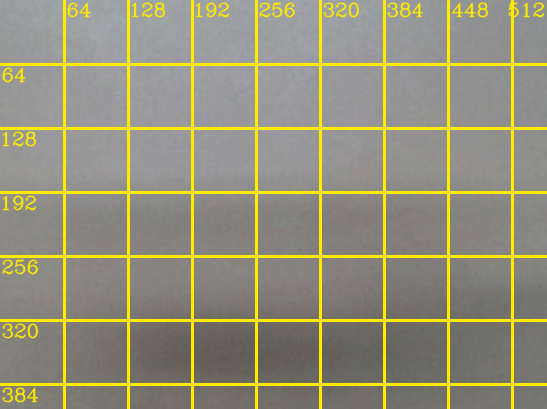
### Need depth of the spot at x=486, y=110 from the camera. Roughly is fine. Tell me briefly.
Its depth is about 529 mm.

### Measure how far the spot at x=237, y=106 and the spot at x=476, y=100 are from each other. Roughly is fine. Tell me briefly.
About 151 mm.

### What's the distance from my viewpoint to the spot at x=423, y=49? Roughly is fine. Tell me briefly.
About 521 mm.

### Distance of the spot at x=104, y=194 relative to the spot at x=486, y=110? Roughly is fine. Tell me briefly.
Best guess: 251 mm.

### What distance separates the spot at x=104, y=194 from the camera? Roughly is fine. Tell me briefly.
It's about 528 mm away.

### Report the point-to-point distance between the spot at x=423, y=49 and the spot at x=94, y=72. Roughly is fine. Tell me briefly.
Around 209 mm, point to point.

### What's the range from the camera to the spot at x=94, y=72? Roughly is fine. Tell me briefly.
Maybe 514 mm.

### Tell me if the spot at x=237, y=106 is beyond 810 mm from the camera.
no

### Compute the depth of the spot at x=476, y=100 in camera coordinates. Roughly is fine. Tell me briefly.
Roughly 528 mm from the viewpoint.

